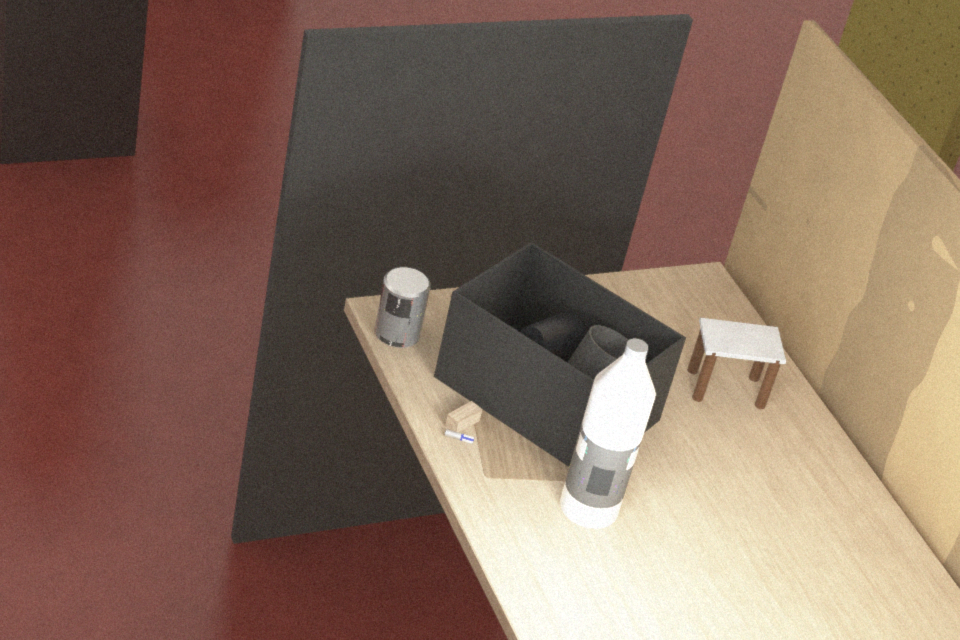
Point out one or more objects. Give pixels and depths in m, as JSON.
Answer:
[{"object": "block", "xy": [463, 417], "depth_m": 2.932}, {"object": "cup", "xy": [557, 333], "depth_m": 2.954}]

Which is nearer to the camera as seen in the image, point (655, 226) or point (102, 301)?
point (102, 301)

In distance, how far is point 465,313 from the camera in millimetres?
2928

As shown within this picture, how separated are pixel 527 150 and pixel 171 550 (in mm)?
1083

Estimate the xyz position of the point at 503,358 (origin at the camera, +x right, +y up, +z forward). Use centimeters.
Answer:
(3.5, -5.8, 291.7)

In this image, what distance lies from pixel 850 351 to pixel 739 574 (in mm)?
486

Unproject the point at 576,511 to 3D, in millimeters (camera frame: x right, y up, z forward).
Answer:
(140, -277, 2822)

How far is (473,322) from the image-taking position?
2925 mm

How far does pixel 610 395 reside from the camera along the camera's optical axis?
2.692 m

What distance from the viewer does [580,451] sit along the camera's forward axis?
2773 mm

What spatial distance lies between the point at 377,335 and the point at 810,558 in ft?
2.476

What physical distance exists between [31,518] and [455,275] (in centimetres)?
98.5

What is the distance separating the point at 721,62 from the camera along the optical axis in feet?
18.916

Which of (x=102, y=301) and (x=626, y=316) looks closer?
(x=626, y=316)

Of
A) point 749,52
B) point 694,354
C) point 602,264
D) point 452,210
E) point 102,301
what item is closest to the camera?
point 694,354

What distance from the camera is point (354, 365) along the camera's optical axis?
3.689 m

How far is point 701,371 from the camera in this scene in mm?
3072

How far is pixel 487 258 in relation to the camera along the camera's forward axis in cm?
363.7
